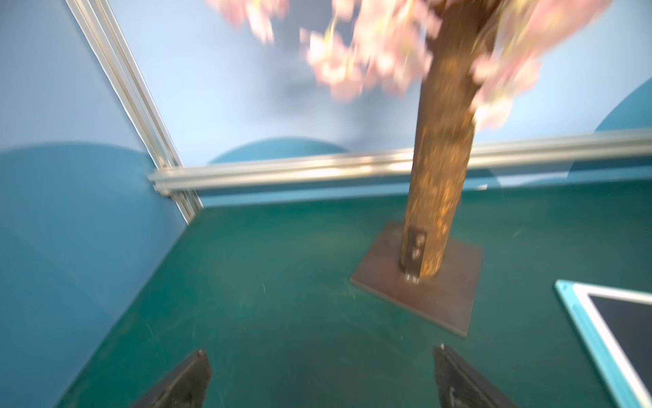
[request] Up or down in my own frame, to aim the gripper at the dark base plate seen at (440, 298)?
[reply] down
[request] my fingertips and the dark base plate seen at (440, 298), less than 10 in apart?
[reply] yes
